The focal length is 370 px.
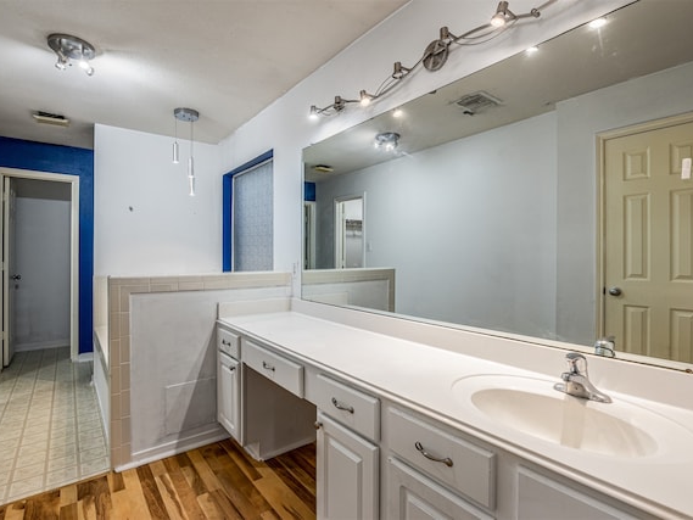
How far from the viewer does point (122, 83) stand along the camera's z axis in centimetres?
253

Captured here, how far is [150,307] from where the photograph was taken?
2111mm

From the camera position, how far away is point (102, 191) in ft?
11.0

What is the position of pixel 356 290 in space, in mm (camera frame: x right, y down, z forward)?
(54, 177, 2157)

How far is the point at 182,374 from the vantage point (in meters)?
2.24

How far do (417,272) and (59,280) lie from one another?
498 cm

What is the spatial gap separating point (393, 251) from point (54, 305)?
16.1 feet

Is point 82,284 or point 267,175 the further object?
point 82,284

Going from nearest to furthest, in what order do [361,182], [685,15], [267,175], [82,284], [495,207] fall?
[685,15] < [495,207] < [361,182] < [267,175] < [82,284]

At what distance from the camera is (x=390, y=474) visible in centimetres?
113

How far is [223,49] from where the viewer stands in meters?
2.16

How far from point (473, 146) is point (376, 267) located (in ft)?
2.56

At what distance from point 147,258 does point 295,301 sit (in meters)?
1.89

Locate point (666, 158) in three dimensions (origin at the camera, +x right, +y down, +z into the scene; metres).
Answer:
(0.90, -0.29, 1.08)

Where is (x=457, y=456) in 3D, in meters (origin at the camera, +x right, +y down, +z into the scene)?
(0.27, 0.49, 0.93)

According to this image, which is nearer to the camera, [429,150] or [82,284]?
[429,150]

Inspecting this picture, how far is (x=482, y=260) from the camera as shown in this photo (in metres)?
1.58

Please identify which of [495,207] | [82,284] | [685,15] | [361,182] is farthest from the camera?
[82,284]

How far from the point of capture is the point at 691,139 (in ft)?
3.39

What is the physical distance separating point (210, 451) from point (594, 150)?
97.9 inches

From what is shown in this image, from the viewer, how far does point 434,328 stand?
1.68 m

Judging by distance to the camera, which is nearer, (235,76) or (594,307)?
(594,307)

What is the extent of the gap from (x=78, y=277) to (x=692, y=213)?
4884mm
